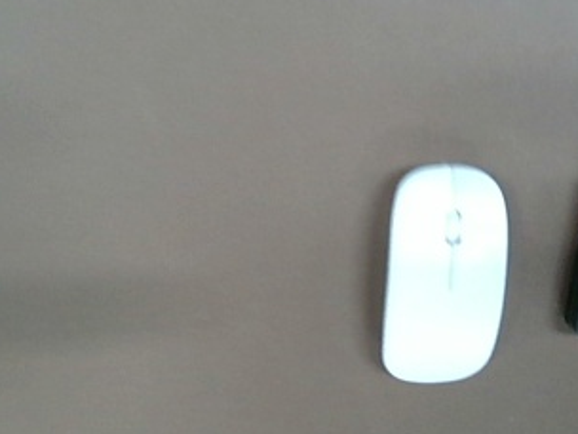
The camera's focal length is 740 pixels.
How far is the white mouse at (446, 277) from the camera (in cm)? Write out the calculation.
True size ~ 10.7 cm
Edge pixels: (438, 381), (455, 165)
Apparent size = sqrt((455 - 438)**2 + (381 - 165)**2) = 217 px
Depth = focal length * true size / apparent size = 740 * 10.7 / 217 = 36.5 cm
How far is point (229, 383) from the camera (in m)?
0.371
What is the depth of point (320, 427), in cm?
38.3
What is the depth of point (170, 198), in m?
0.343
